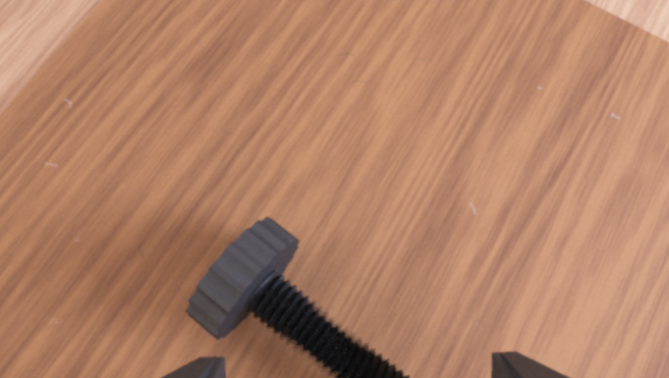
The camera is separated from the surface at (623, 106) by 242 mm.
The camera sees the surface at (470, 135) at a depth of 239 mm.
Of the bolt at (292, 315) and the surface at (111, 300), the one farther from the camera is the surface at (111, 300).
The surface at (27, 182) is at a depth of 234 mm.
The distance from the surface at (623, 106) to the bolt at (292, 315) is 192 mm.
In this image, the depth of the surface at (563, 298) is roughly 218 mm.
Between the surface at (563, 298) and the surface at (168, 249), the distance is 176 mm.
